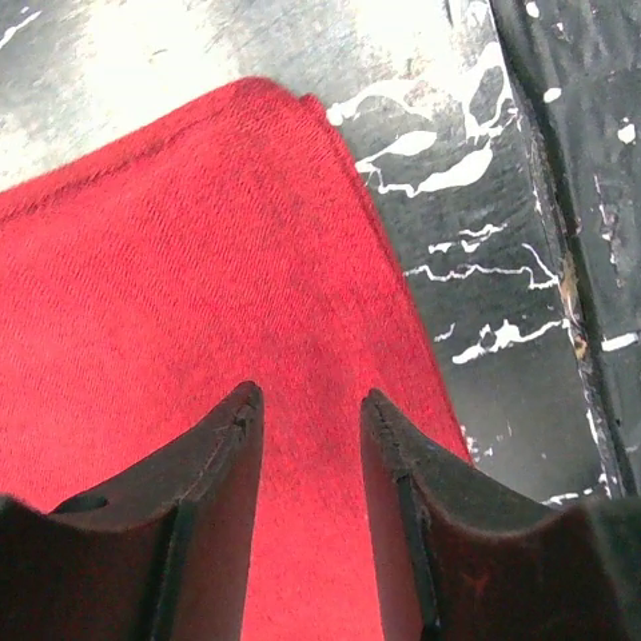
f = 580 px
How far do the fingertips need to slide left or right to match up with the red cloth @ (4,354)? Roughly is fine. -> left: 11cm
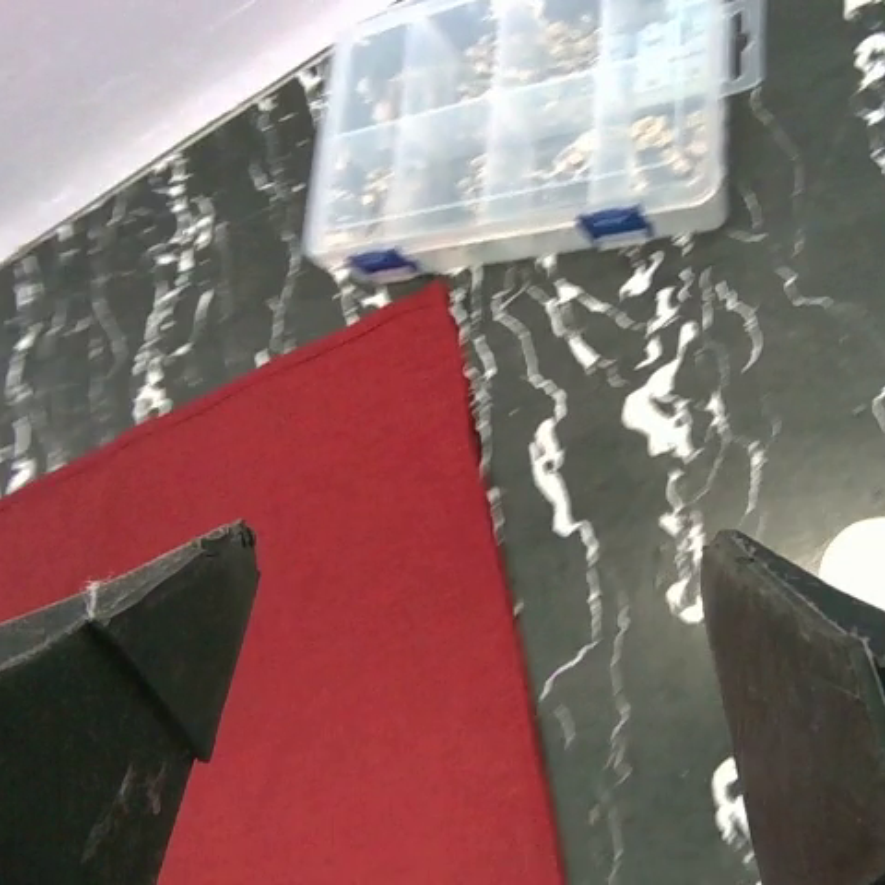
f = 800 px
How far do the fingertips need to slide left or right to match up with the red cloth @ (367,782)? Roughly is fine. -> left: 6cm
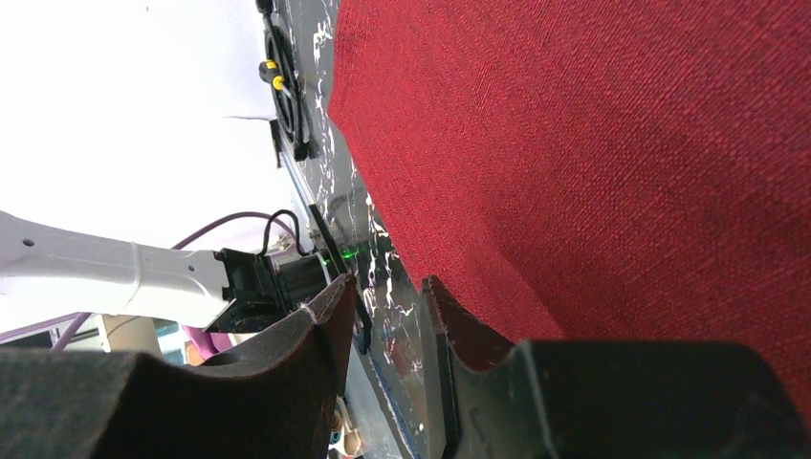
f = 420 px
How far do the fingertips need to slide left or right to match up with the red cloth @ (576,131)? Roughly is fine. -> right: 5cm
